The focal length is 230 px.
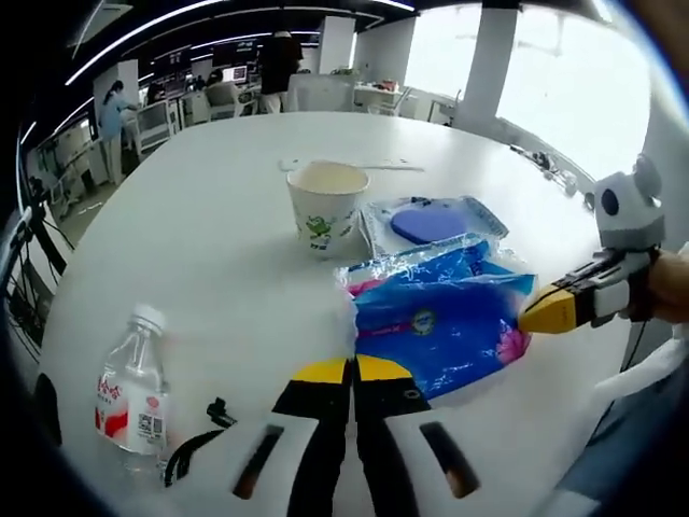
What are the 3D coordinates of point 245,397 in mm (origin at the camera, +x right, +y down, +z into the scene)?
(-77, 103, 128)

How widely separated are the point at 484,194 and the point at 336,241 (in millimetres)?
376

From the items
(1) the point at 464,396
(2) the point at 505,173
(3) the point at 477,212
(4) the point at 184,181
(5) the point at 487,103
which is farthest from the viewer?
(5) the point at 487,103

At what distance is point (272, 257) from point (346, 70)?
371.2cm

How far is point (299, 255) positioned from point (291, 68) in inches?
98.75

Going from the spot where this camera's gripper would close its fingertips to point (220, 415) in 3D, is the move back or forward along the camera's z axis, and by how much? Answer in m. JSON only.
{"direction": "back", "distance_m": 0.021}

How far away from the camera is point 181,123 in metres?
2.17

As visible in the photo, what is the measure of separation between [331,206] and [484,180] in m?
0.48

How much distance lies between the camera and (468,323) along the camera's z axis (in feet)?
0.44

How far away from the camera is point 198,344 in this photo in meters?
0.15

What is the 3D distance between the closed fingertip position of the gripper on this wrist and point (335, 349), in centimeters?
5.0

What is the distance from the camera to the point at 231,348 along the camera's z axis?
0.15 metres

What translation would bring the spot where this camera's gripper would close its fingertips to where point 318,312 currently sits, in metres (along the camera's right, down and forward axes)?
(-0.027, -0.001, 0.065)

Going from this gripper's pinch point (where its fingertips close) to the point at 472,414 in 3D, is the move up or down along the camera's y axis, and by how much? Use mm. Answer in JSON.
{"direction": "down", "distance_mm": 78}

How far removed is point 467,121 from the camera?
1.37 m

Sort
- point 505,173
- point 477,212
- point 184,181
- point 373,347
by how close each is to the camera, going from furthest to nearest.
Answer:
1. point 505,173
2. point 184,181
3. point 477,212
4. point 373,347

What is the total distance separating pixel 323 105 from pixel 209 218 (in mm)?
1398

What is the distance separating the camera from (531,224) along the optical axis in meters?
0.37

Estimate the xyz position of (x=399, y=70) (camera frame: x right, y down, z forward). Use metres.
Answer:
(0.950, -3.695, 3.361)

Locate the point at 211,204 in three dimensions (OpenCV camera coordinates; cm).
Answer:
(-20.7, -7.6, 28.3)

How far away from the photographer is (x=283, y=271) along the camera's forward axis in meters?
0.22

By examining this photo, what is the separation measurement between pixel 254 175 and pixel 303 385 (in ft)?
1.20

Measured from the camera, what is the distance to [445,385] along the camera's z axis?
0.11 m

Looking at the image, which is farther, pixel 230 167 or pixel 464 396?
pixel 230 167

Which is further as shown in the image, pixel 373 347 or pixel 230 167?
pixel 230 167

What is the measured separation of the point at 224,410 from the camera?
0.354 feet

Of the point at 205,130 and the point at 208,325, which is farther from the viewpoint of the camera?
the point at 205,130
